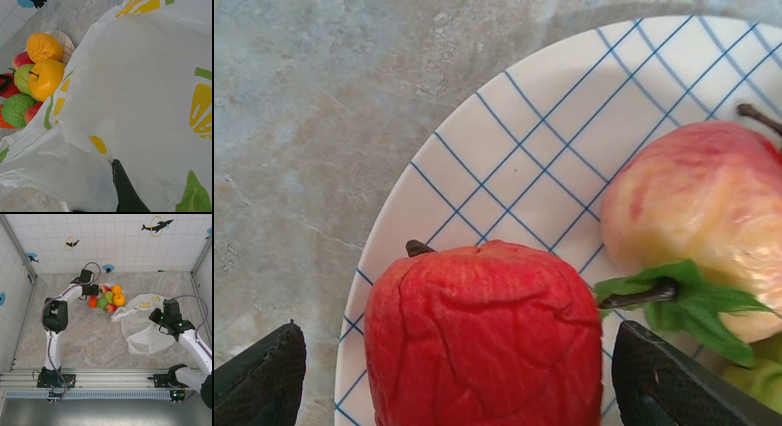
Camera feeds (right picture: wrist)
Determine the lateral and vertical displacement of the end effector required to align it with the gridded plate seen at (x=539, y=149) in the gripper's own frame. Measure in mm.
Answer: 28 mm to the right, 24 mm up
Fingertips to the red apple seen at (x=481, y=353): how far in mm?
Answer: 19 mm
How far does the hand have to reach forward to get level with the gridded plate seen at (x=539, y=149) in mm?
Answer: 66 mm
